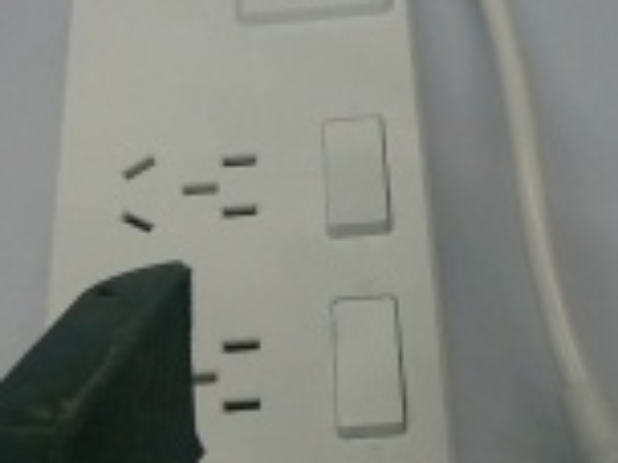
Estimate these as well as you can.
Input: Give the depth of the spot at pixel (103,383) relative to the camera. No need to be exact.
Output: 0.08m
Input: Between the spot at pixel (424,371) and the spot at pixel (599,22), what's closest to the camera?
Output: The spot at pixel (424,371)
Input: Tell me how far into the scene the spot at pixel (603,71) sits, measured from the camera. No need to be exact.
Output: 0.23m
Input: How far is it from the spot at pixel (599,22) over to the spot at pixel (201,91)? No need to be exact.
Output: 0.11m
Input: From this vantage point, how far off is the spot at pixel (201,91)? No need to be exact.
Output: 0.22m
